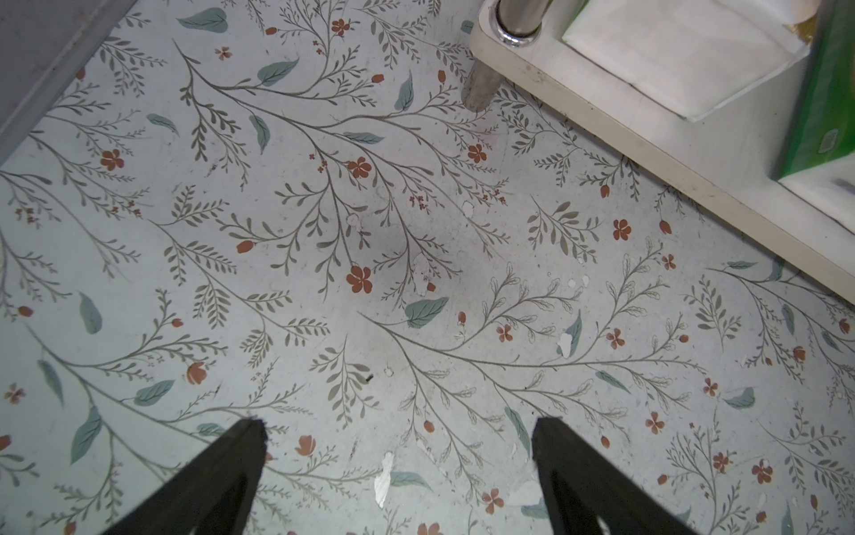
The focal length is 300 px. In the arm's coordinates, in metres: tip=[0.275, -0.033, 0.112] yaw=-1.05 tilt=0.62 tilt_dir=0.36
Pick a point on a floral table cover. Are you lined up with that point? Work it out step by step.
Floral table cover: pixel (324, 231)
Going straight down, the gripper lands at: (388, 369)
Gap right in the image ≈ -0.046 m
Gap up in the image ≈ 0.087 m
Image right, in the arm's axes = (cos(yaw), sin(yaw)) = (cos(-1.05), sin(-1.05)) = (0.498, -0.867)
Image up, in the arm's axes = (-sin(yaw), cos(yaw)) = (0.867, 0.498)
Move = gap right · image right + gap up · image up = -0.046 · (0.498, -0.867) + 0.087 · (0.867, 0.498) = (0.053, 0.083) m
Goal = tip + move = (0.275, -0.033) + (0.053, 0.083) = (0.328, 0.050) m
Length of the move = √(0.053² + 0.083²) = 0.098 m
Lined up (within 0.02 m)? 0.098 ≥ 0.02, so no
